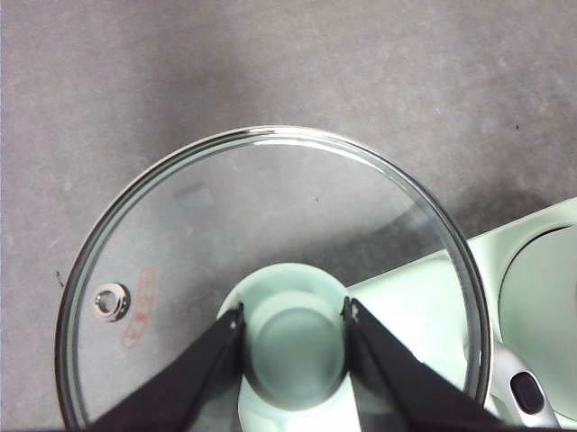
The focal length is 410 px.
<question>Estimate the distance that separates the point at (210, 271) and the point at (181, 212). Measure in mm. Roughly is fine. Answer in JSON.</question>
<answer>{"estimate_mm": 58}</answer>
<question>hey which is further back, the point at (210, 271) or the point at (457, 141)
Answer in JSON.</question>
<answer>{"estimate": "point at (457, 141)"}</answer>
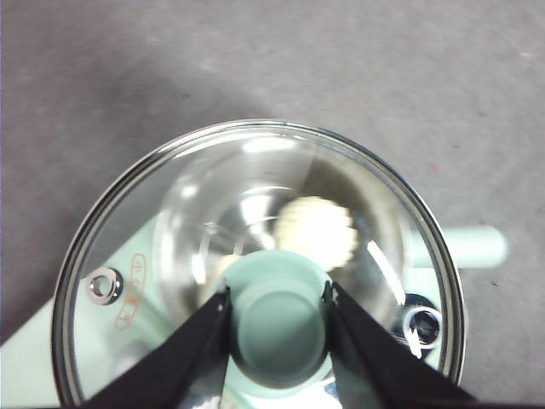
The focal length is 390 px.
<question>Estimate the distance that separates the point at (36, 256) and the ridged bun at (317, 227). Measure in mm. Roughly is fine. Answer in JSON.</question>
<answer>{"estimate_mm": 288}</answer>
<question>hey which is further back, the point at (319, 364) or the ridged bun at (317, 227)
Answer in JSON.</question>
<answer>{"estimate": "ridged bun at (317, 227)"}</answer>
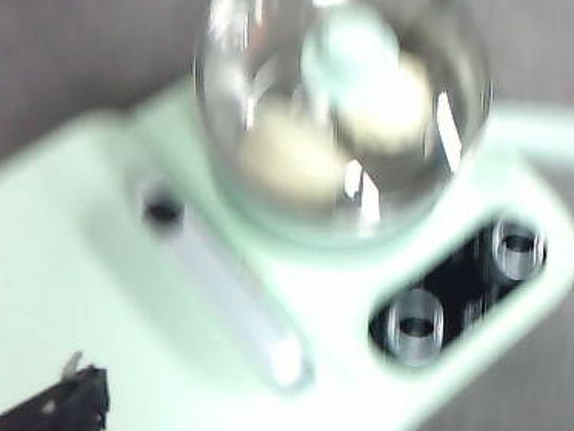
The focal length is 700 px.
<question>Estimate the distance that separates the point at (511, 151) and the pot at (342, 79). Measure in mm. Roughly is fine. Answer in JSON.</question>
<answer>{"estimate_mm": 123}</answer>
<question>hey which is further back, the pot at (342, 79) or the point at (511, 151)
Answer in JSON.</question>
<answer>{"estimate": "point at (511, 151)"}</answer>
